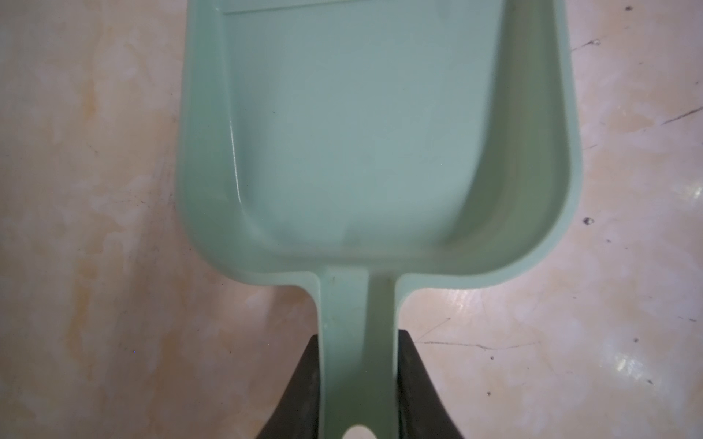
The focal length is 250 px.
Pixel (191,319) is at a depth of 12.6 centimeters.
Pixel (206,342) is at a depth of 12.6 centimeters.
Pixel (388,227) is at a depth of 11.7 centimeters.
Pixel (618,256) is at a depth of 11.8 centimeters.
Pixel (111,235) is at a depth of 12.4 centimeters.
